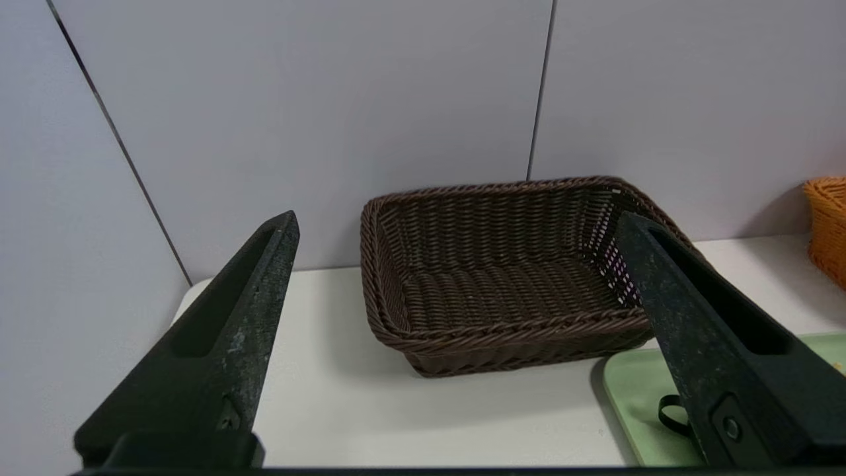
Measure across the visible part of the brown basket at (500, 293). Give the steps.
True span ≈ 18.9 cm
Edges: (519, 182), (537, 364)
Apparent span = √((537 − 519)² + (364 − 182)²) = 183 px
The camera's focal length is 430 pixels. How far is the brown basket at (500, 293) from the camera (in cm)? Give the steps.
Distance = focal length × true span / apparent span = 430 × 18.9 / 183 = 44.4 cm
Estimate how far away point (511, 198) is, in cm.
46.4
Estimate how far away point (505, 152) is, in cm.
44.7
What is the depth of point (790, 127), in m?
0.455
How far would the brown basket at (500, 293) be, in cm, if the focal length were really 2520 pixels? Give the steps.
Distance = focal length × true span / apparent span = 2520 × 18.9 / 183 = 260.3 cm
